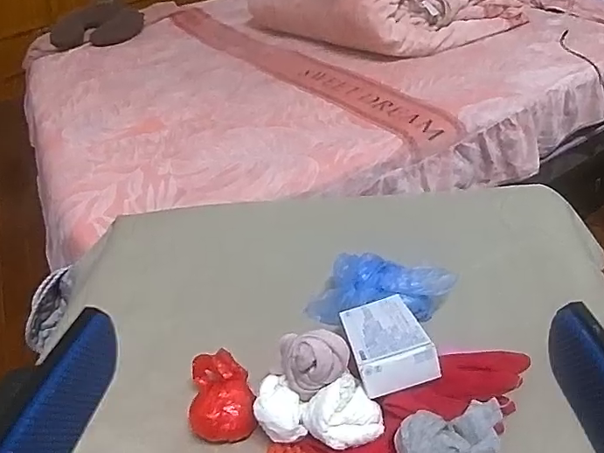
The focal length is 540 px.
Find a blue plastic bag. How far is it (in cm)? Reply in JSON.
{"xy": [364, 279], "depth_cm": 48.7}
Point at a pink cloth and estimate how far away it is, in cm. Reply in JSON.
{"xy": [155, 121], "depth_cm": 108.0}
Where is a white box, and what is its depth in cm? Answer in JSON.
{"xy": [392, 351], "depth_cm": 36.3}
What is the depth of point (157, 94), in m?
1.23
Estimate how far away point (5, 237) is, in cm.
158.0
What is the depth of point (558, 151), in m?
1.23
